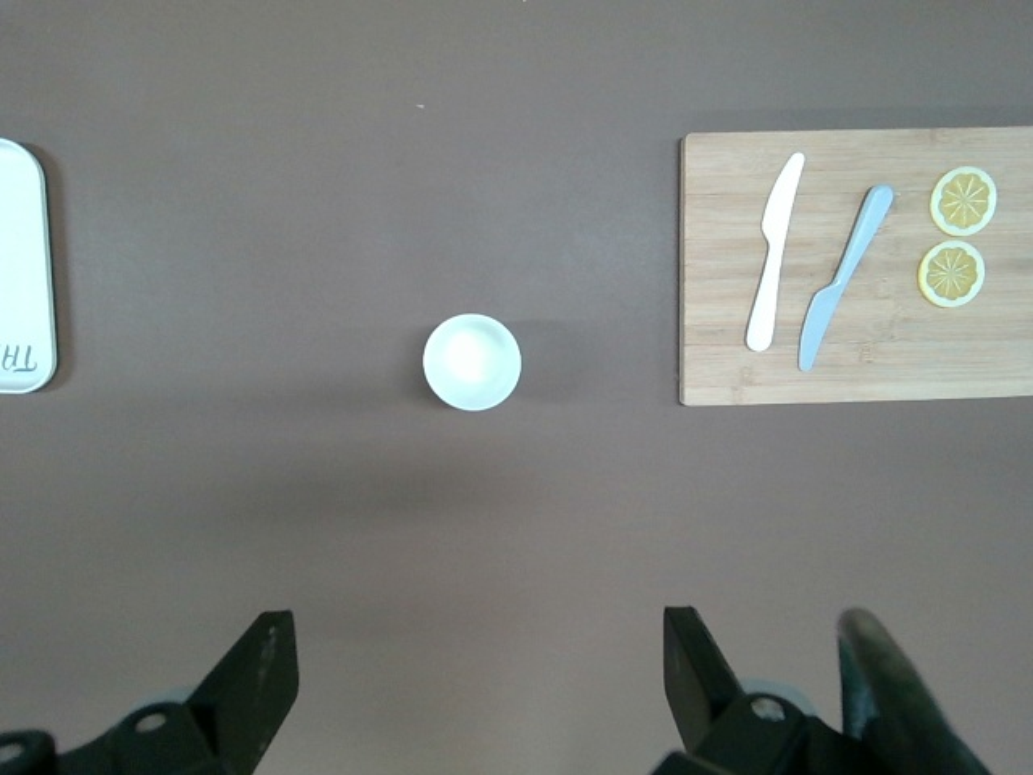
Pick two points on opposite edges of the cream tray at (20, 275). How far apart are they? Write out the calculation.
Real size ≈ 21.2 cm
Edge pixels: (29, 150), (29, 393)
Size in the image = 393 - 150 = 243 px
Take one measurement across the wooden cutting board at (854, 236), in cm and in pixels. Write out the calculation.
Real size ≈ 23.9 cm
Edge pixels: (852, 129), (858, 401)
Size in the image = √((858 - 852)² + (401 - 129)²) = 272 px
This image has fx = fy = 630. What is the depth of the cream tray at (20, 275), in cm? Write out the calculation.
Depth = focal length · real size / size in the image = 630 · 21.2 / 243 = 55.0 cm
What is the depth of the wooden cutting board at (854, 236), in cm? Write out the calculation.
Depth = focal length · real size / size in the image = 630 · 23.9 / 272 = 55.4 cm
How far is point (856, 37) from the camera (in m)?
0.541
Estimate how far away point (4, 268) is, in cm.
55.1
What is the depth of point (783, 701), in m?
0.105
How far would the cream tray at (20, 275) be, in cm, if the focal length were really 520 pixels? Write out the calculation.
Depth = focal length · real size / size in the image = 520 · 21.2 / 243 = 45.4 cm
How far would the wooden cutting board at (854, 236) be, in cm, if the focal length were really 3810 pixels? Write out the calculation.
Depth = focal length · real size / size in the image = 3810 · 23.9 / 272 = 334.8 cm
